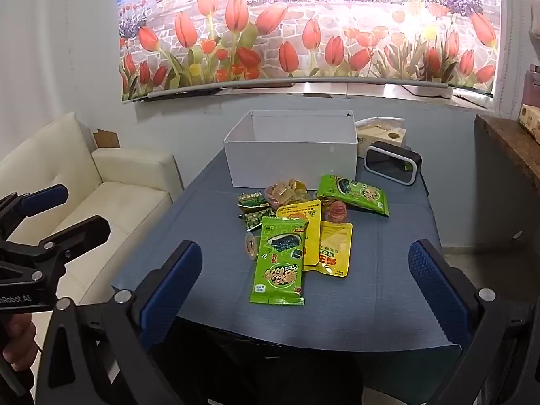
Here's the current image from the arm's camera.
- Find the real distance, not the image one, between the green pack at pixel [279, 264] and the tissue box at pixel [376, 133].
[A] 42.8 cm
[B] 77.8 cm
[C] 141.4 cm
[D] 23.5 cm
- [A] 42.8 cm
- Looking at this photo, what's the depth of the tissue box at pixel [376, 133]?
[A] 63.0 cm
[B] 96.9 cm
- [A] 63.0 cm
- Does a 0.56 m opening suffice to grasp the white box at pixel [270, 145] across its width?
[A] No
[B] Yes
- [B] Yes
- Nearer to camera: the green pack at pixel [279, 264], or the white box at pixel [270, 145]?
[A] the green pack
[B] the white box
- [A] the green pack
